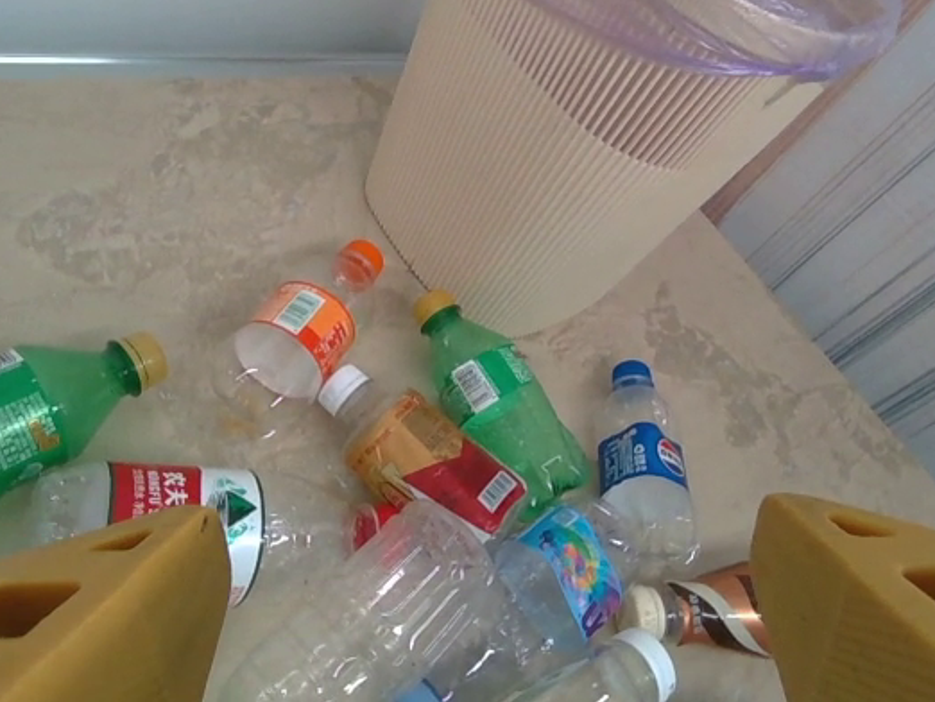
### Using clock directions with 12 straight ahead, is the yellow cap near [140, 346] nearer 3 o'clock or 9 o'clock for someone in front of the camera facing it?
3 o'clock

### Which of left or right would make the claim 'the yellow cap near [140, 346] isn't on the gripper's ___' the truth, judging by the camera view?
right

